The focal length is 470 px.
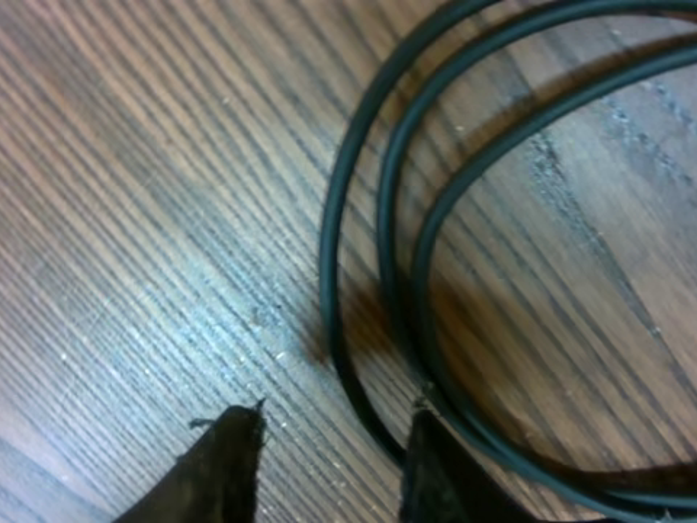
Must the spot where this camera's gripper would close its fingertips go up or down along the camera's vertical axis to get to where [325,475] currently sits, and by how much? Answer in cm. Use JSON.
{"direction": "down", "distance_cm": 2.1}

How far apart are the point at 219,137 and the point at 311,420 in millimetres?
71

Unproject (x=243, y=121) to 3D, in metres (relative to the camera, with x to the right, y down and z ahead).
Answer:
(-0.022, -0.030, 0.099)

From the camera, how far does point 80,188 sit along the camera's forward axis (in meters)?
0.110

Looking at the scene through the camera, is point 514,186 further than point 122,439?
No

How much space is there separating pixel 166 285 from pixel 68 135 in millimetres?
41

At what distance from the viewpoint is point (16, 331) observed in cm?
12.6

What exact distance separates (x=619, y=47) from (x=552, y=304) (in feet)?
0.162

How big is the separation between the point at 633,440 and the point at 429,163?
0.249 ft

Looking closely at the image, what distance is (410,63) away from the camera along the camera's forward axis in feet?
0.292

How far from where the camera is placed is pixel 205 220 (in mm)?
107

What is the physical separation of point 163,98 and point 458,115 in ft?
0.204

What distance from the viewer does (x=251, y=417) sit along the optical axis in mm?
87

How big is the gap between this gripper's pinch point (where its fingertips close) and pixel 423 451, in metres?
0.021

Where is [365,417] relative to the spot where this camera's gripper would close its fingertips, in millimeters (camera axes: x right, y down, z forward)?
(6, 3, 17)

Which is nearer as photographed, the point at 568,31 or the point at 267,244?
the point at 568,31

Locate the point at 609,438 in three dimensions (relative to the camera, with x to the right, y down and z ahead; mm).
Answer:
(58, 39, 105)

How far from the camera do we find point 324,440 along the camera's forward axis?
0.118 meters

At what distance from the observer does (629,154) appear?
0.088 meters

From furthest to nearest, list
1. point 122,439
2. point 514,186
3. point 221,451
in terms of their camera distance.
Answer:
1. point 122,439
2. point 514,186
3. point 221,451

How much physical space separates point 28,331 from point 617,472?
0.151 metres

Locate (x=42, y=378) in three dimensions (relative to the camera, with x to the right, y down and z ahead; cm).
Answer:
(-8.5, 3.3, 12.9)

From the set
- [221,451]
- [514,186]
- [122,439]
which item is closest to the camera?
[221,451]

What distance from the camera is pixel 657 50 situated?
8.2 cm

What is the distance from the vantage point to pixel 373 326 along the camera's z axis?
10.7 centimetres

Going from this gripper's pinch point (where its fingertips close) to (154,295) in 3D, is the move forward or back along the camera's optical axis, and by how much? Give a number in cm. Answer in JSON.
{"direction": "forward", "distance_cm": 2.0}
